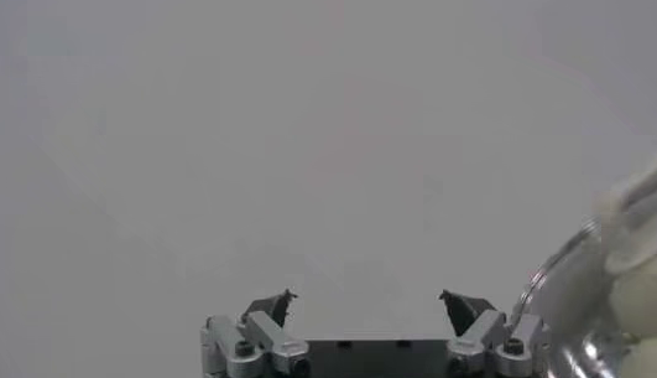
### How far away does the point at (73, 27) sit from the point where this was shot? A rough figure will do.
602 mm

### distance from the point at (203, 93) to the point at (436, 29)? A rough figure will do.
350 mm

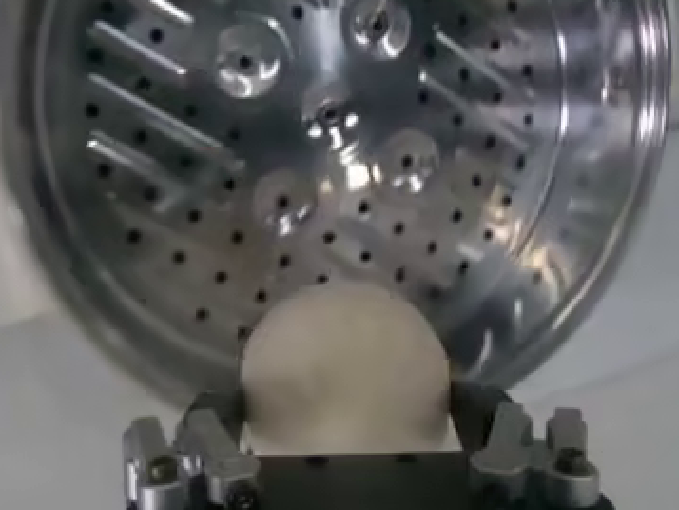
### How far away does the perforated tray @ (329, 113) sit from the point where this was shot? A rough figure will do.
326 mm

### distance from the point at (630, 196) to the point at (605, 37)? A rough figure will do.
82 mm

